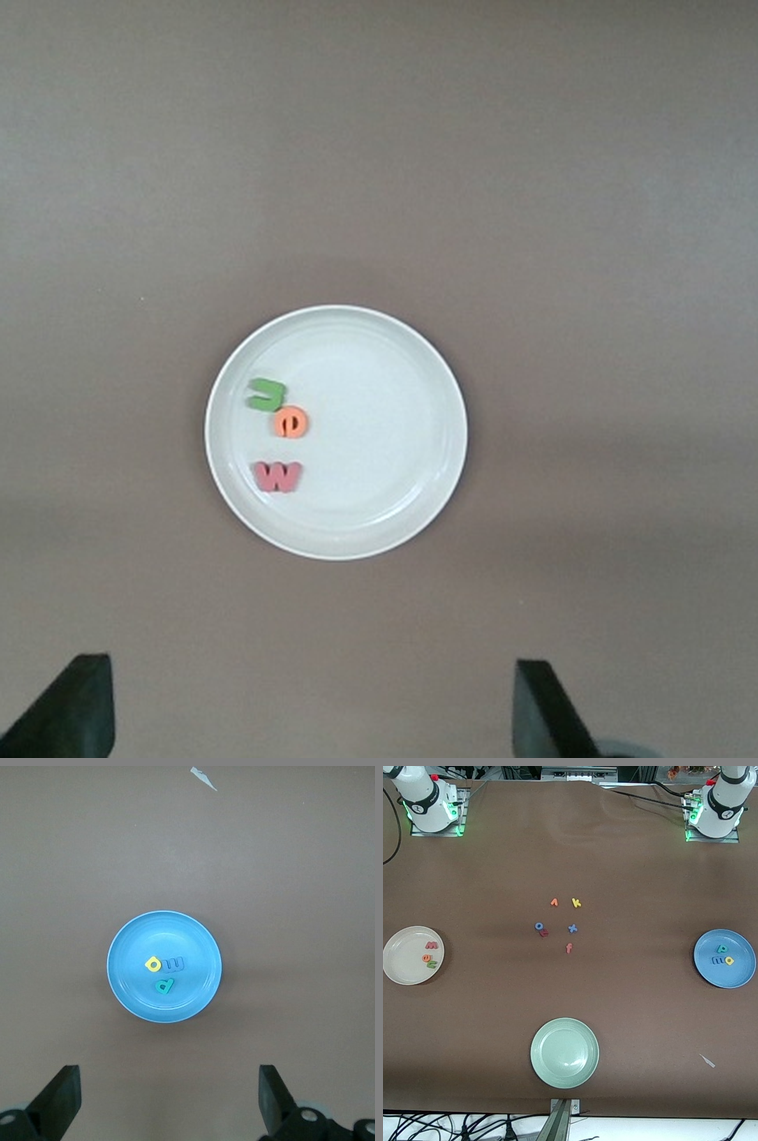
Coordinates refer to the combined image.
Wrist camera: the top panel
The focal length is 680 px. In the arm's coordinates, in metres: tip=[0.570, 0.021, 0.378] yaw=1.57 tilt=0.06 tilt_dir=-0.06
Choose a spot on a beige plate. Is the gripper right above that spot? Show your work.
Beige plate: at (397, 354)
Going straight down, the gripper lands at: (347, 415)
Offset right in the picture: about 0.039 m
Offset up in the picture: about 0.047 m
Picture right, in the arm's axes = (cos(yaw), sin(yaw)) = (cos(1.57), sin(1.57)) = (0.001, 1.000)
Picture up, in the arm's axes = (-sin(yaw), cos(yaw)) = (-1.000, 0.001)
Move = offset right * picture right + offset up * picture up = 0.039 * (0.001, 1.000) + 0.047 * (-1.000, 0.001) = (-0.047, 0.039) m
Target = tip + move = (0.570, 0.021) + (-0.047, 0.039) = (0.523, 0.060) m
Distance to move = sqrt((-0.047)^2 + 0.039^2) = 0.061 m
Lined up (within 0.02 m)? 0.061 >= 0.02, so no
